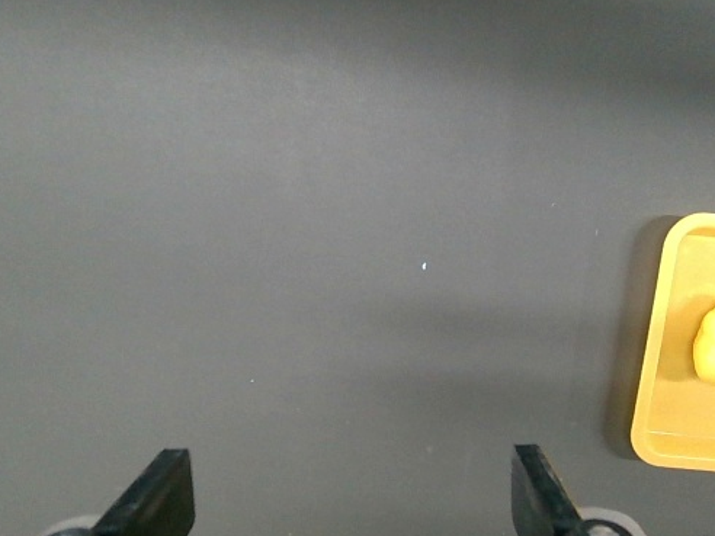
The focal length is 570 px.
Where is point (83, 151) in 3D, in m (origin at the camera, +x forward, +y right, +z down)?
(0.582, -0.276, -0.117)

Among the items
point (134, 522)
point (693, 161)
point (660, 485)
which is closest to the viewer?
point (134, 522)

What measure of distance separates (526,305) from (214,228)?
332mm

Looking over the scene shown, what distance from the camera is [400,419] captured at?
0.606 metres

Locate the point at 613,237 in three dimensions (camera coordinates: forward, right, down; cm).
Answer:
(55.9, 26.2, -3.1)

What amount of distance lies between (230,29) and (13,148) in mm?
252

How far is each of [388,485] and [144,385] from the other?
0.287 meters

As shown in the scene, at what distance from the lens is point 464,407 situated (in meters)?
0.599

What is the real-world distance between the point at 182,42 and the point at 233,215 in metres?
0.174

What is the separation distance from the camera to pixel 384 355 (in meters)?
0.596

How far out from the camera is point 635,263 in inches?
22.12

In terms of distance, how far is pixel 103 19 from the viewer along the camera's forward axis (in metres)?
0.560

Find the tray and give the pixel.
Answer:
(712, 448)

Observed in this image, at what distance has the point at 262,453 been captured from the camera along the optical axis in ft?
2.041

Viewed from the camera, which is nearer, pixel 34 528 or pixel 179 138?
pixel 179 138

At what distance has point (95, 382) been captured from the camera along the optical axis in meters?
0.621

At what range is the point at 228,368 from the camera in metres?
0.609

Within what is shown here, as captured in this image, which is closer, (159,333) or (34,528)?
(159,333)
